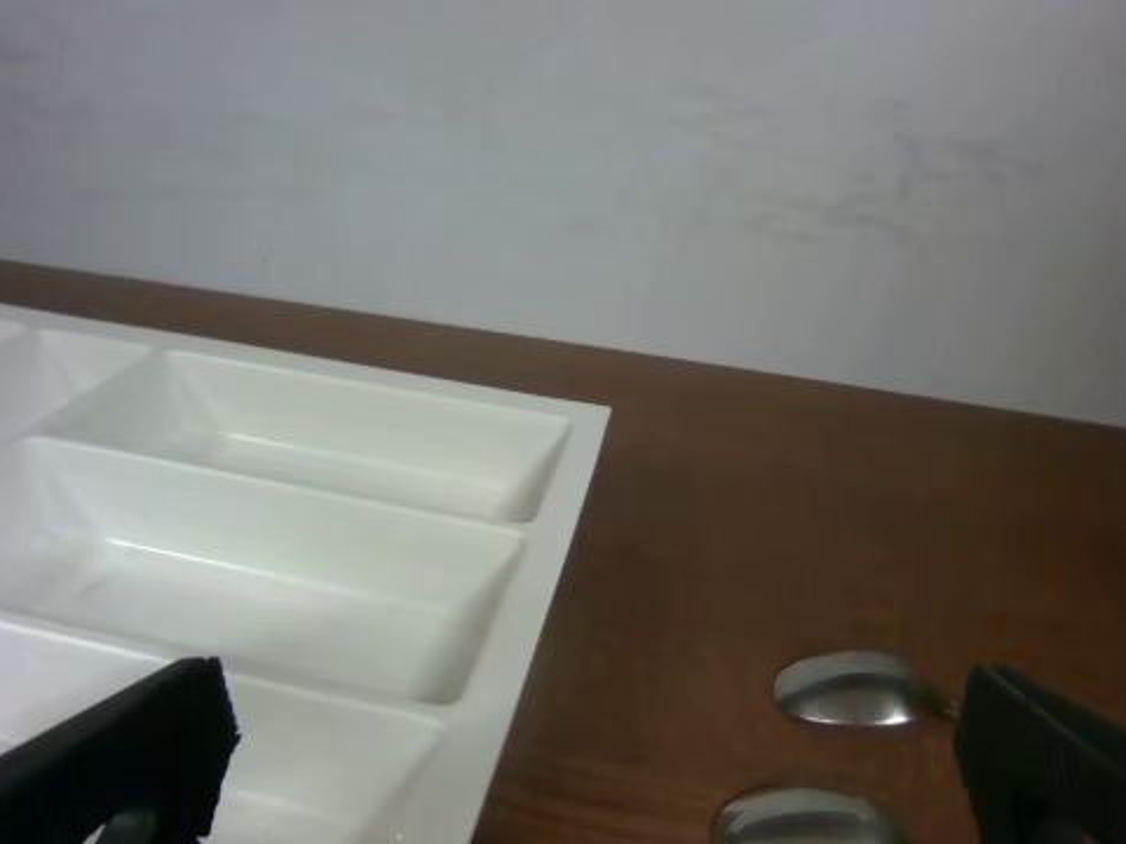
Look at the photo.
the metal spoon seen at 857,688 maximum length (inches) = 2.8
